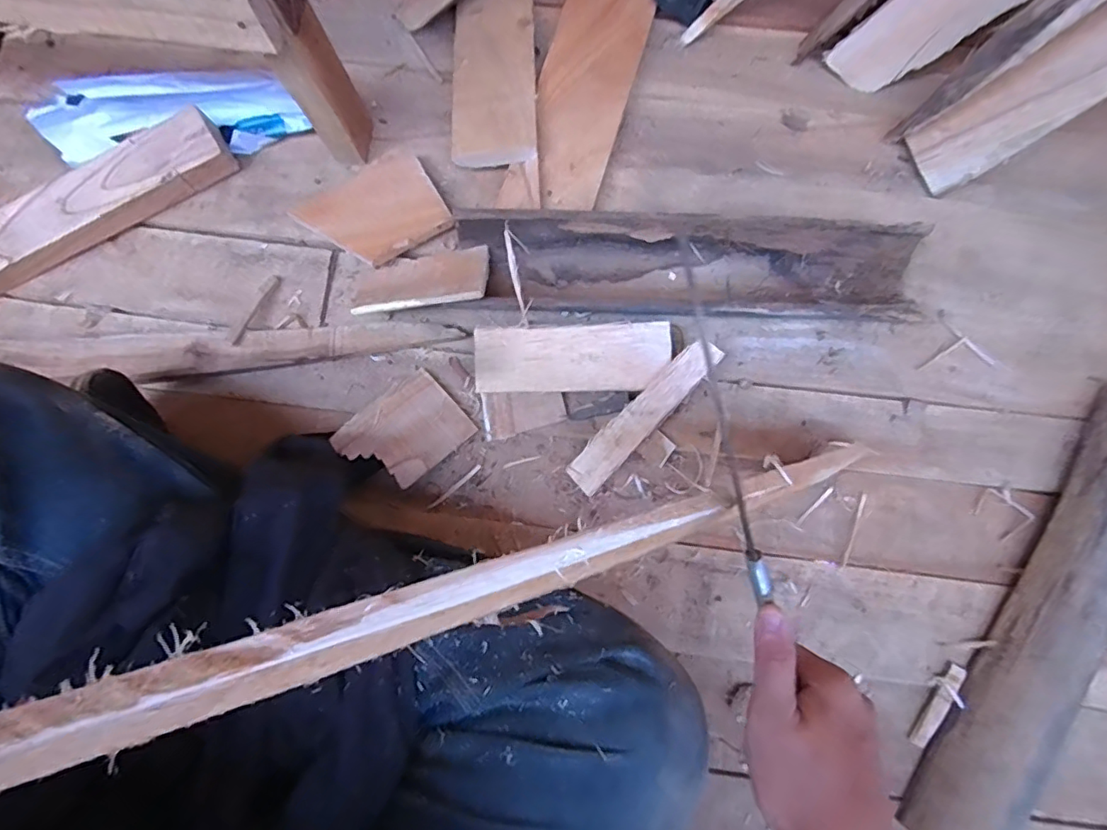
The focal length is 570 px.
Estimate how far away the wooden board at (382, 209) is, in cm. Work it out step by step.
Opposite edges: (303, 225), (419, 159)
True size ≈ 13.4 cm
Apparent size = √((419 - 303)² + (225 - 159)²) = 133 px
Depth = focal length · true size / apparent size = 570 · 13.4 / 133 = 57.4 cm
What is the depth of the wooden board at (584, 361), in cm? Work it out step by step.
Opposite edges: (473, 361), (672, 354)
True size ≈ 18.3 cm
Apparent size = √((672 - 473)² + (361 - 354)²) = 199 px
Depth = focal length · true size / apparent size = 570 · 18.3 / 199 = 52.4 cm
